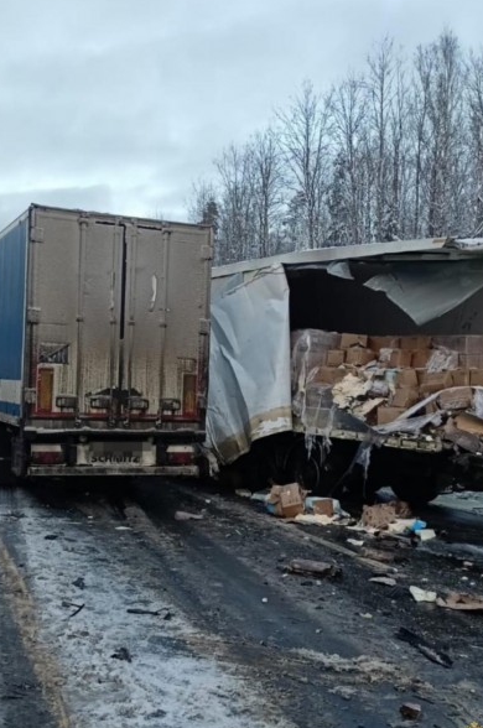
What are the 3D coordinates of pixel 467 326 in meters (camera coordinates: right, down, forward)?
(3.05, -0.51, 10.45)

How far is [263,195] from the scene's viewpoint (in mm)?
48769

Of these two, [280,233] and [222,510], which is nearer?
[222,510]

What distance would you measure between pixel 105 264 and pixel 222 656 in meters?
5.66

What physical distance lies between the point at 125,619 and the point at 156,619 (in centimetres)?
22

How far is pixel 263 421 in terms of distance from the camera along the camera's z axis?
10439 mm

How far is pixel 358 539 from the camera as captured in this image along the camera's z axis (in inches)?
325

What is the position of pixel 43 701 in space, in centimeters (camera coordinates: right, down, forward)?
(-104, 177, 397)

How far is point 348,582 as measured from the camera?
21.3 ft

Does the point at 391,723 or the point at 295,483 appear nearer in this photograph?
the point at 391,723

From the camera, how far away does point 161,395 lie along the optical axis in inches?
377

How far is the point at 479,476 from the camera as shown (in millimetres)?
8050

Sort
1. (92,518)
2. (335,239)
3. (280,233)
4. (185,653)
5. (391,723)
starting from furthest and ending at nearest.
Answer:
(280,233) → (335,239) → (92,518) → (185,653) → (391,723)

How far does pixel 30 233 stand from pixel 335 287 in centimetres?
496

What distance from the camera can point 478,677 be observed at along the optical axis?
455 cm

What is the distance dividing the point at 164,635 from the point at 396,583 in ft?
7.83

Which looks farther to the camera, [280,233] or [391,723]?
[280,233]

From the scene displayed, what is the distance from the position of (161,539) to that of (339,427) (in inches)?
110

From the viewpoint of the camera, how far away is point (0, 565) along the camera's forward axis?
658 cm

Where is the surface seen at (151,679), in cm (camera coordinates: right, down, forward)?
(-51, 178, 427)

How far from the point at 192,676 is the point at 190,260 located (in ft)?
20.5

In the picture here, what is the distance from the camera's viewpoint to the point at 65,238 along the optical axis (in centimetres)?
905

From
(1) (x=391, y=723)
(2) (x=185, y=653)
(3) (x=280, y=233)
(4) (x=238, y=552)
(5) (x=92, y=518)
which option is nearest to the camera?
(1) (x=391, y=723)
